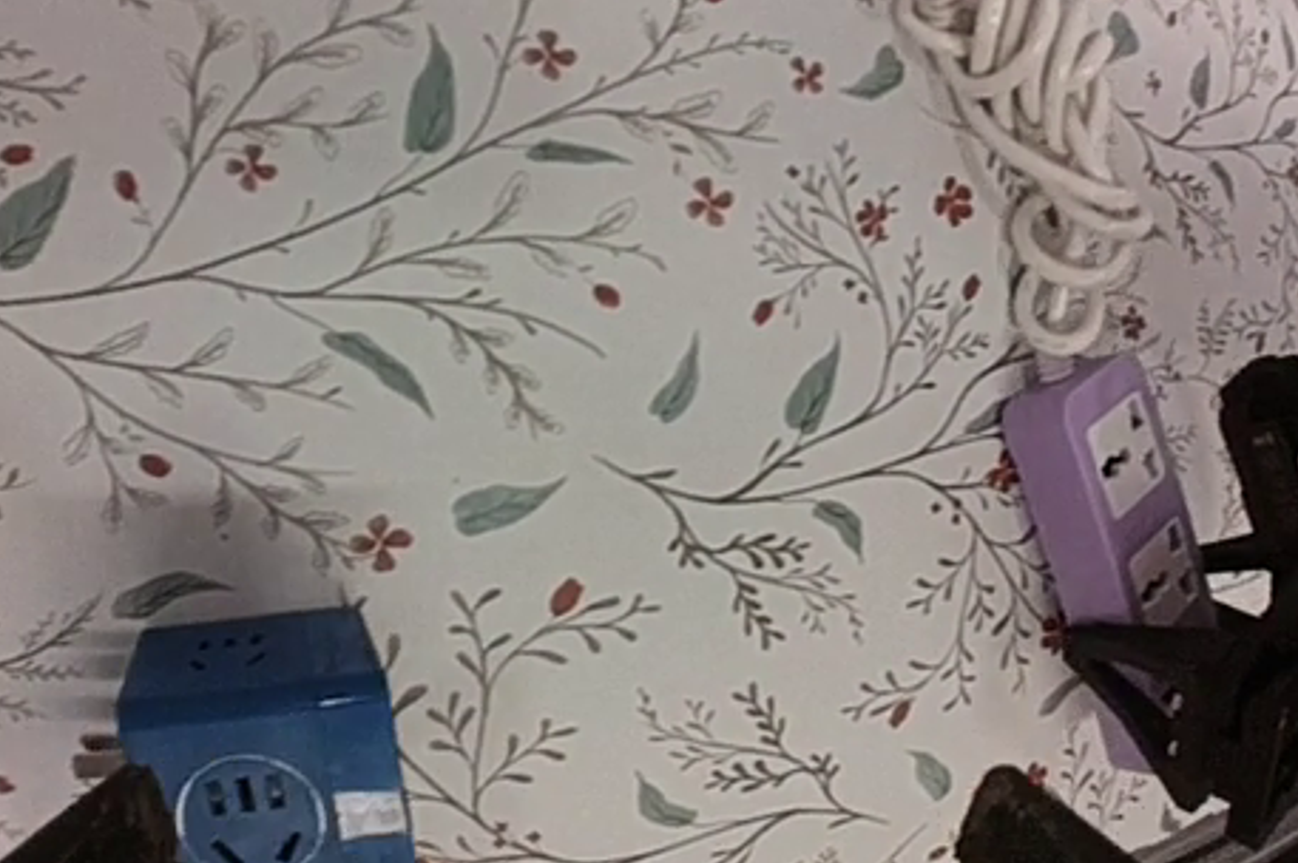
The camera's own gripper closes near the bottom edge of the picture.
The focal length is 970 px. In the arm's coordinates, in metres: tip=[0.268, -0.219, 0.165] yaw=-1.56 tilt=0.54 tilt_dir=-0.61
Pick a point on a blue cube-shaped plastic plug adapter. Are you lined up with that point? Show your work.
Blue cube-shaped plastic plug adapter: at (262, 722)
Going straight down, the gripper lands at: (362, 539)
Gap right in the image ≈ -0.029 m
Gap up in the image ≈ -0.027 m
Image right, in the arm's axes = (cos(yaw), sin(yaw)) = (cos(-1.56), sin(-1.56)) = (0.011, -1.000)
Image up, in the arm's axes = (-sin(yaw), cos(yaw)) = (1.000, 0.011)
Move = gap right × image right + gap up × image up = -0.029 × (0.011, -1.000) + (-0.027) × (1.000, 0.011) = (-0.027, 0.029) m
Goal = tip + move = (0.268, -0.219) + (-0.027, 0.029) = (0.241, -0.190) m
Distance to move = √((-0.027)² + 0.029²) = 0.040 m
Lined up (within 0.02 m)? 0.040 ≥ 0.02, so no
